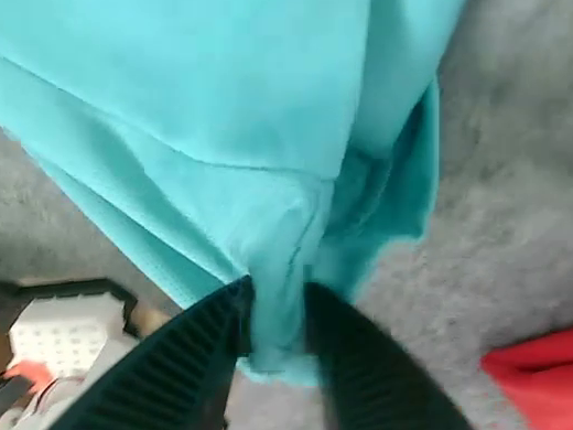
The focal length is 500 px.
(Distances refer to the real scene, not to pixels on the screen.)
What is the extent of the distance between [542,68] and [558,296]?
96 millimetres

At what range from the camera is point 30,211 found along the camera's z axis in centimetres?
21.1

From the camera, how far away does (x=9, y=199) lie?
0.209m

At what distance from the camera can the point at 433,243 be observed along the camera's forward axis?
19.1cm

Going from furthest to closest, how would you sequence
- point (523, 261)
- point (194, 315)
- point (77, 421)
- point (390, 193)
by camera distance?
point (523, 261), point (390, 193), point (194, 315), point (77, 421)

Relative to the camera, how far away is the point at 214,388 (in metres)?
0.097

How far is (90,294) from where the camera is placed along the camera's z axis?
238 mm

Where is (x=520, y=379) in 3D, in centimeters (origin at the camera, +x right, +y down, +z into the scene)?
(9.6, 6.7, 20.7)

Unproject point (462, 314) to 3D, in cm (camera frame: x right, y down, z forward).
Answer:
(7.4, 4.2, 21.2)

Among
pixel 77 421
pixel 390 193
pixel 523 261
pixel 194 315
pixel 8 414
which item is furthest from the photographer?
pixel 8 414

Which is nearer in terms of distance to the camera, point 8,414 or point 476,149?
point 476,149

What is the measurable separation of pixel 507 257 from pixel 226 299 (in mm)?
119

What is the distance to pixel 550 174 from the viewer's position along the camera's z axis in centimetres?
16.7

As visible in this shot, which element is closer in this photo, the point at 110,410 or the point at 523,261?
the point at 110,410

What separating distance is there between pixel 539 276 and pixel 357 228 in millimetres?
83

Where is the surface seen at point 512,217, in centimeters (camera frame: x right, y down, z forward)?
(8.0, 0.1, 17.9)

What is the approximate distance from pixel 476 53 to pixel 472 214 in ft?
0.196

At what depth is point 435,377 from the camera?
0.241 metres

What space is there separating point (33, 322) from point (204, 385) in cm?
17.7

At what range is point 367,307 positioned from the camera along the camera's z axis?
0.218 m

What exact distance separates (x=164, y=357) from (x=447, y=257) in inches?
5.11

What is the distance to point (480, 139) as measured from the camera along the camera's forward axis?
0.162 meters

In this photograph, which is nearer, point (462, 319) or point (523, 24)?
point (523, 24)
